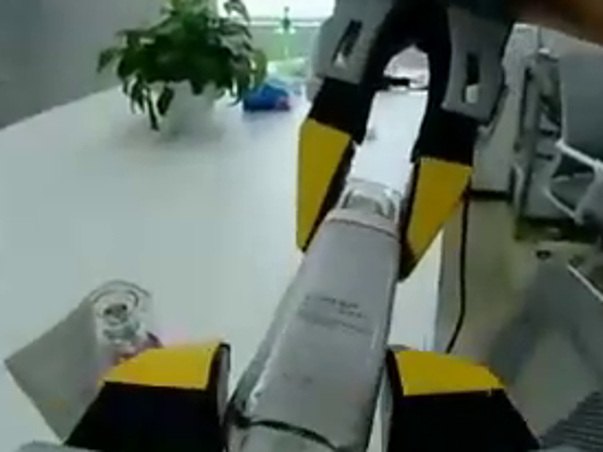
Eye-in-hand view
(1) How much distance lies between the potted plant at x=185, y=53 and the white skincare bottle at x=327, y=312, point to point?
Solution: 0.938 m
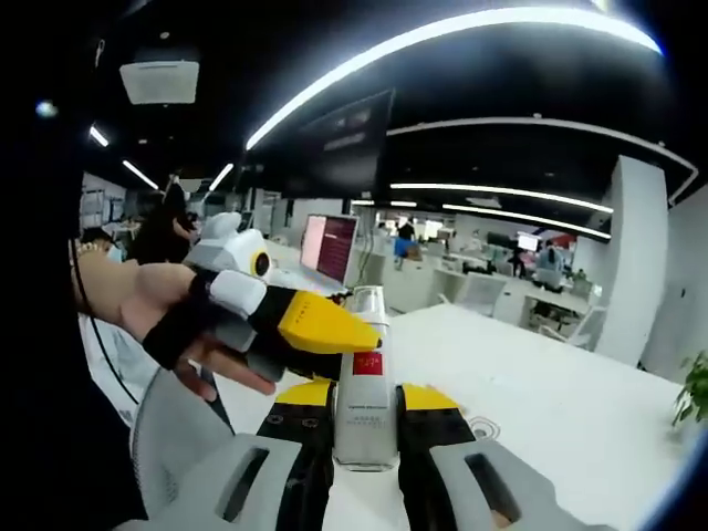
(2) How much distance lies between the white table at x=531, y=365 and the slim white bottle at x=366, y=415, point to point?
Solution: 0.802 m
